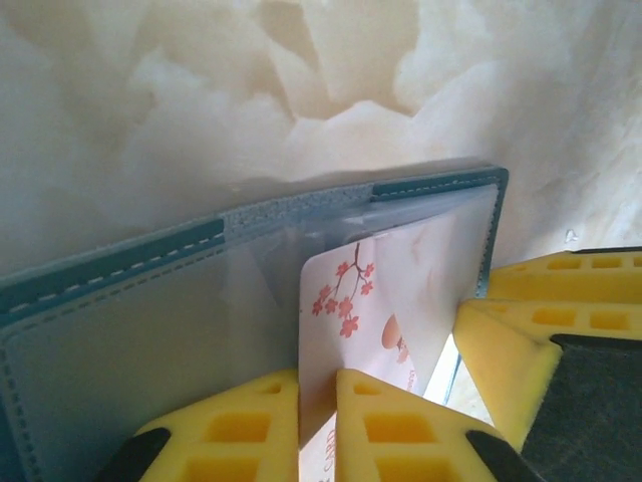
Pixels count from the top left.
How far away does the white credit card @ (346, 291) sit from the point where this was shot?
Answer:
Looks like 8.9 cm.
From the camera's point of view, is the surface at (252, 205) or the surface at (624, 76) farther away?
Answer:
The surface at (624, 76), by depth.
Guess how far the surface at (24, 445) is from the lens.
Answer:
6.4 cm.
